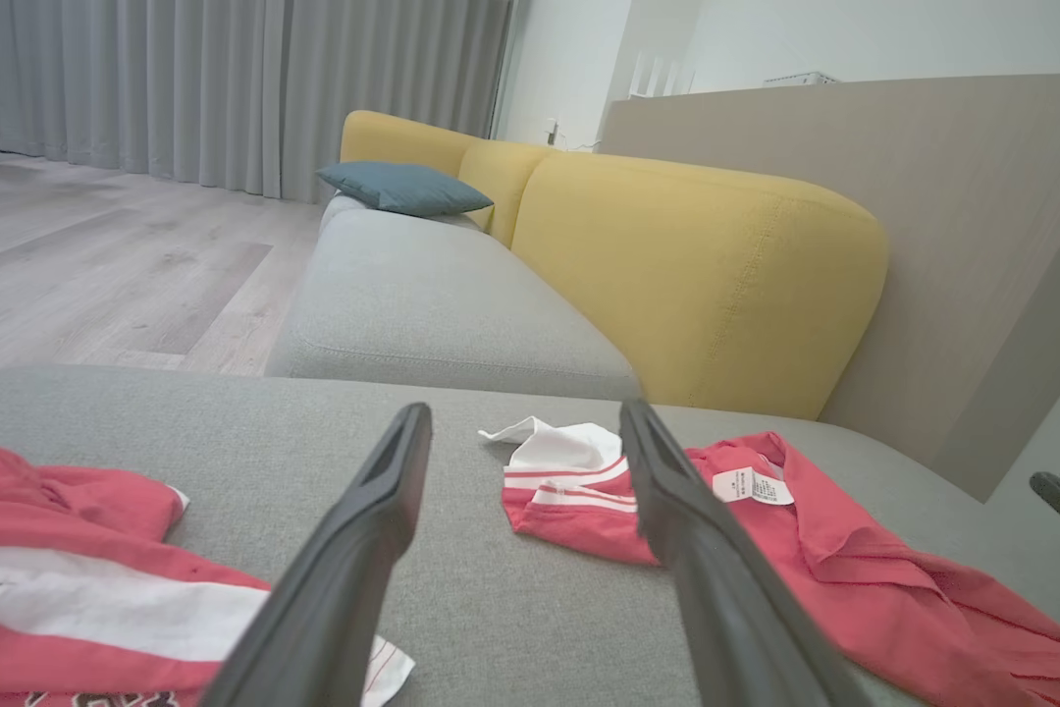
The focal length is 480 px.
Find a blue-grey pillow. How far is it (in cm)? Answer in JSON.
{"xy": [410, 190], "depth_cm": 162.0}
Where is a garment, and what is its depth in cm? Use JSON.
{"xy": [62, 612], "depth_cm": 17.6}
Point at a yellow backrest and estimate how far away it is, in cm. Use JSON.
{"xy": [720, 263], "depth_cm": 70.9}
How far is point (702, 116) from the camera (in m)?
1.280
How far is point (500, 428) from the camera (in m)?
0.427
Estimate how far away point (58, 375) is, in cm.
38.0
